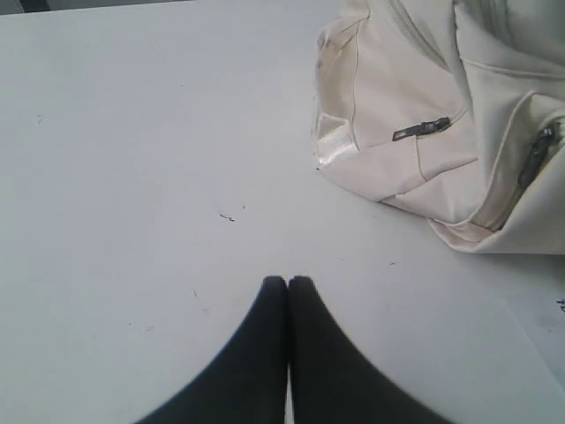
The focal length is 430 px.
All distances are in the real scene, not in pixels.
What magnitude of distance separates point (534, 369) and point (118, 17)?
0.654 m

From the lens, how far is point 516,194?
0.776 feet

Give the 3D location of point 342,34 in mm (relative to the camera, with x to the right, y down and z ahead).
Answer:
(65, -165, 457)

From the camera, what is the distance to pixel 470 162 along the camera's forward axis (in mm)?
271

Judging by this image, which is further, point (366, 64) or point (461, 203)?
point (366, 64)

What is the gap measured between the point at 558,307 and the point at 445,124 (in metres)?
0.138

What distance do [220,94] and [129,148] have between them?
0.122 m

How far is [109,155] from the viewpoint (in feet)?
1.328

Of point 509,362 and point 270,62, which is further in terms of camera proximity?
point 270,62

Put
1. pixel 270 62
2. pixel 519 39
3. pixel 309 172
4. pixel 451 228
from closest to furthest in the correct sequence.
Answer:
pixel 519 39
pixel 451 228
pixel 309 172
pixel 270 62

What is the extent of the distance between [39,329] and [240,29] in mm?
454

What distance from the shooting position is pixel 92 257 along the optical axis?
1.039 ft

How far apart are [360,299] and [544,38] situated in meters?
0.182

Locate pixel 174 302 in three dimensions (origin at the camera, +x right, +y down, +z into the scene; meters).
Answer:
(-0.070, 0.072, 0.286)

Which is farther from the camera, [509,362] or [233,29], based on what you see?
[233,29]

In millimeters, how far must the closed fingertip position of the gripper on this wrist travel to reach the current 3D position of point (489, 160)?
164

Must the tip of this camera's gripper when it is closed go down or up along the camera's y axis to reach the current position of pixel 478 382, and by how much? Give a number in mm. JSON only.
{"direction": "down", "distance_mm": 74}

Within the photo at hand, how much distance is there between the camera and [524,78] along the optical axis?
20.5cm

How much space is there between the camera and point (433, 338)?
10.39 inches

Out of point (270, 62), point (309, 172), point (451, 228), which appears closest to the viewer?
point (451, 228)

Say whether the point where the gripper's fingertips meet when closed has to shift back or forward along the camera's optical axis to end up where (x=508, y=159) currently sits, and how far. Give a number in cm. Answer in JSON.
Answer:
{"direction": "forward", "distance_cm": 10.7}

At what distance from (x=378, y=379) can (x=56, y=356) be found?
0.250m

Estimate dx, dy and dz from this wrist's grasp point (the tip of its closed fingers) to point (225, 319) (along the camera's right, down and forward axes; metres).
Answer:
(-0.037, 0.048, 0.156)

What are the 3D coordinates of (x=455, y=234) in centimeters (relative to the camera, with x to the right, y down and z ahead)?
(11.9, 2.8, 29.6)

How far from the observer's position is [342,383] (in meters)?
0.069

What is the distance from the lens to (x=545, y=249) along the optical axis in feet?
0.836

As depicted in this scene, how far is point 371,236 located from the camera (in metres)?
0.324
